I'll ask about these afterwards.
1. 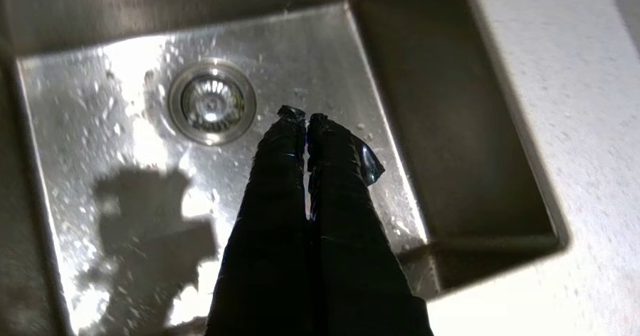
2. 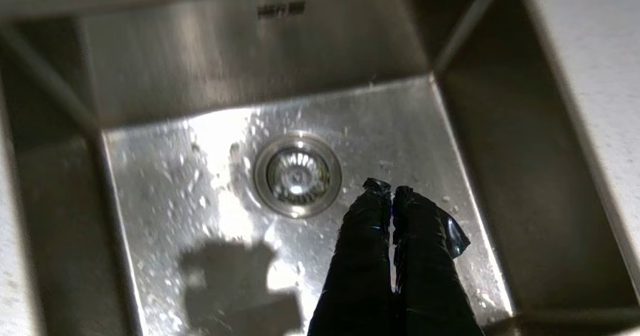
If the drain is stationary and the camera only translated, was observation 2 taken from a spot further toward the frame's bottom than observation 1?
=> no
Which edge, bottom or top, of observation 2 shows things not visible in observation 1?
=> top
